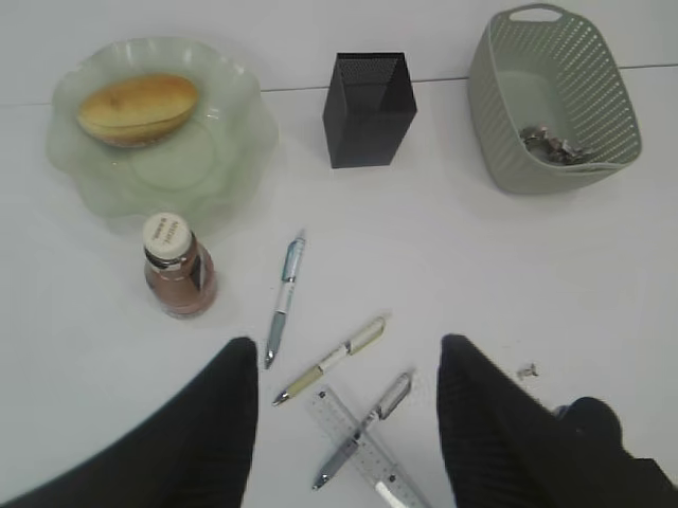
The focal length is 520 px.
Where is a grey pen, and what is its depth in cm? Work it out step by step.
Pixel: (295, 249)
Opposite edges: (266, 368), (300, 231)
Apparent size = √((300 - 266)² + (368 - 231)²) = 141 px
True size ≈ 14.8 cm
Distance = focal length × true size / apparent size = 520 × 14.8 / 141 = 54.6 cm
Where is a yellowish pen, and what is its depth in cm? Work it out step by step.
Pixel: (368, 333)
Opposite edges: (272, 403), (385, 322)
Apparent size = √((385 - 272)² + (403 - 322)²) = 139 px
True size ≈ 13.6 cm
Distance = focal length × true size / apparent size = 520 × 13.6 / 139 = 50.9 cm
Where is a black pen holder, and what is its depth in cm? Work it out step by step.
Pixel: (366, 97)
Opposite edges: (369, 53), (369, 165)
Apparent size = 165 - 53 = 112 px
True size ≈ 12.2 cm
Distance = focal length × true size / apparent size = 520 × 12.2 / 112 = 56.6 cm
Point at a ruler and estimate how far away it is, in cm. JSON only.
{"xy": [379, 471], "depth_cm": 48.8}
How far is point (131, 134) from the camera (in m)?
0.519
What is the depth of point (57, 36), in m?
0.593
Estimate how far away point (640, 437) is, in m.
0.544
